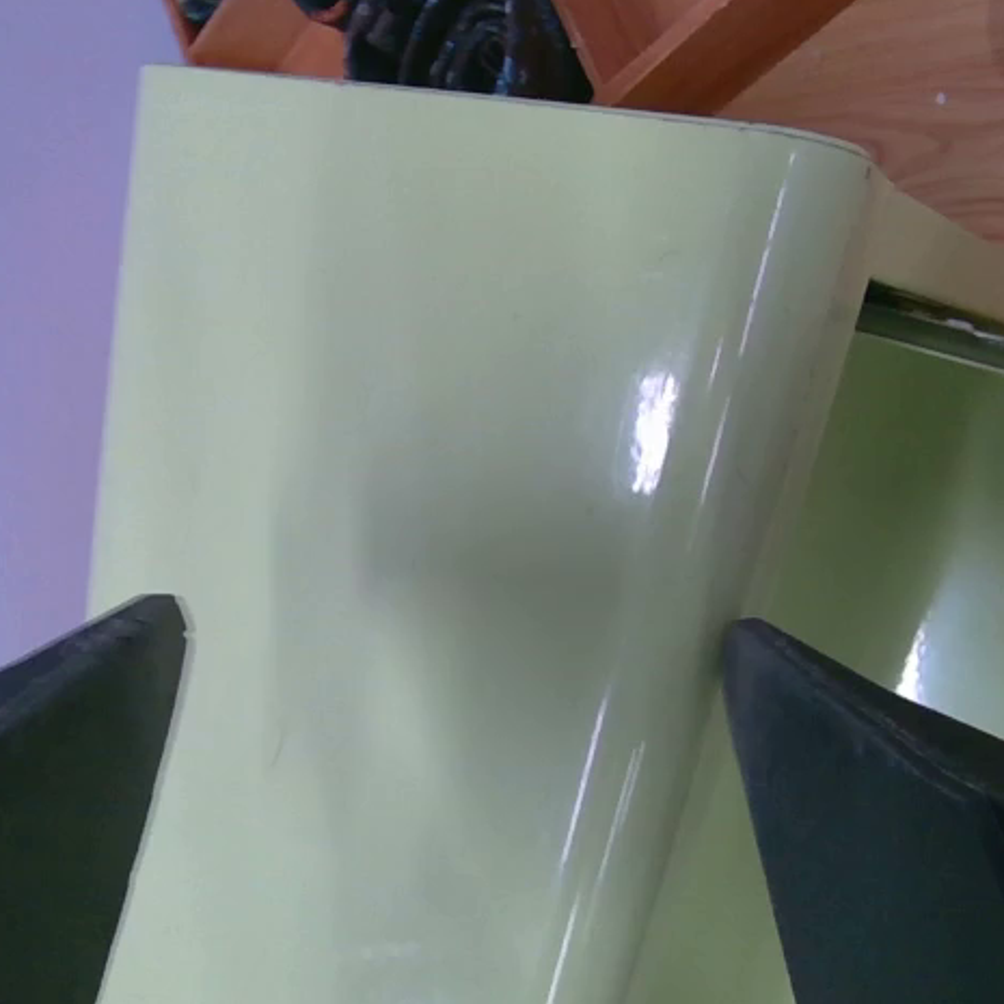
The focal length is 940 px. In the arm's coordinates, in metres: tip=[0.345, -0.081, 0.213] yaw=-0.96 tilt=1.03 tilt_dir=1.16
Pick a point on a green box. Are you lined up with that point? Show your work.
Green box: pixel (430, 484)
Where the gripper would land if lowered vertically: (476, 628)
Offset right in the image ≈ -0.008 m
Offset up in the image ≈ 0.024 m
Image right, in the arm's axes = (cos(yaw), sin(yaw)) = (cos(-0.96), sin(-0.96)) = (0.574, -0.819)
Image up, in the arm's axes = (-sin(yaw), cos(yaw)) = (0.819, 0.574)
Move = offset right × image right + offset up × image up = -0.008 × (0.574, -0.819) + 0.024 × (0.819, 0.574) = (0.015, 0.020) m
Goal = tip + move = (0.345, -0.081) + (0.015, 0.020) = (0.360, -0.061) m
Length of the move = √(0.015² + 0.020²) = 0.025 m
Lined up (within 0.02 m)? 0.025 ≥ 0.02, so no
